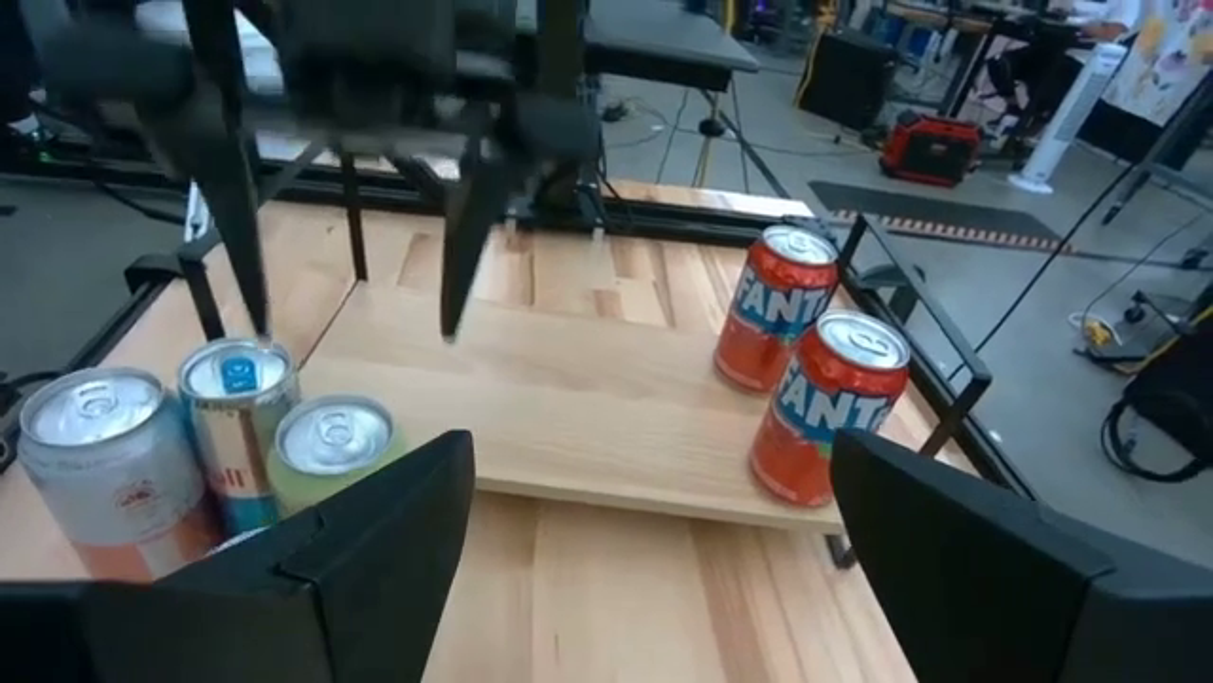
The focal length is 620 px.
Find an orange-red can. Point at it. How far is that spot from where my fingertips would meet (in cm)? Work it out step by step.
Where the fingertips would meet: pixel (661, 451), depth: about 10.9 cm
Orange-red can: pixel (789, 274), depth: about 42.9 cm
Forward = object depth - fingertip depth = 42.9 - 10.9 = 32.0 cm
Right of the fingertips: about 12.0 cm
Down from the fingertips: about -6.9 cm
Straight-line distance = sqrt(forward^2 + right^2 + down^2) = sqrt(32.0^2 + 12.0^2 + (-6.9)^2) = 34.9 cm
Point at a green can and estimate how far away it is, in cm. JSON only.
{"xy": [338, 439], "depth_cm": 29.5}
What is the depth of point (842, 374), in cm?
34.1
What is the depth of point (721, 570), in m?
0.41
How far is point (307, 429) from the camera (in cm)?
29.5
